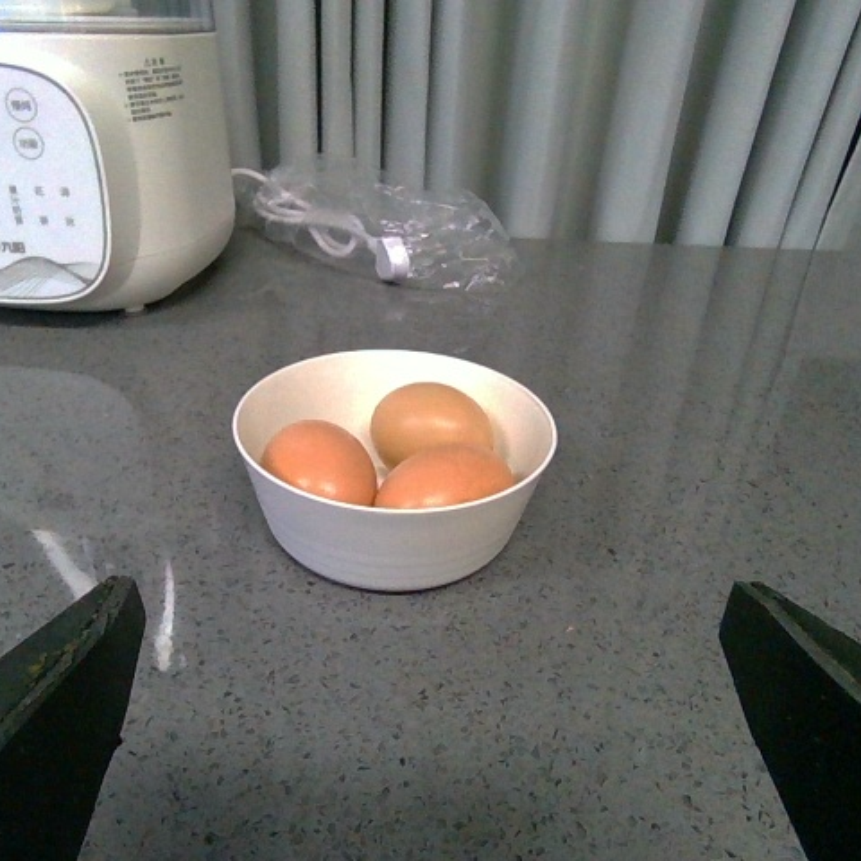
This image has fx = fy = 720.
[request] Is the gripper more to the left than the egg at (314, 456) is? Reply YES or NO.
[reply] NO
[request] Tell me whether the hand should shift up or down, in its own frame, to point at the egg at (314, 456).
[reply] In the gripper's frame, the vertical direction toward the egg at (314, 456) is down.
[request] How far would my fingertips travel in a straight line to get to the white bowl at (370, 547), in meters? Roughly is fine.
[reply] It measures 0.13 m.
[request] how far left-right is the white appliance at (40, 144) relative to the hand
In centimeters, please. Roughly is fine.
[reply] For the white appliance at (40, 144): 19 cm to the left.
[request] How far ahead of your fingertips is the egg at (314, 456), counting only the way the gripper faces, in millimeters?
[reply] Still 143 mm.
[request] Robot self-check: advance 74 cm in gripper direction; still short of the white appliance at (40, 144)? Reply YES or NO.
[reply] NO
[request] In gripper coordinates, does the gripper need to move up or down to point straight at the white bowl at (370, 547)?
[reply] In gripper coordinates, the vertical direction toward the white bowl at (370, 547) is down.
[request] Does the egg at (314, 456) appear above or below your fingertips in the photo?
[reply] In the photo, the egg at (314, 456) is above the fingertips.
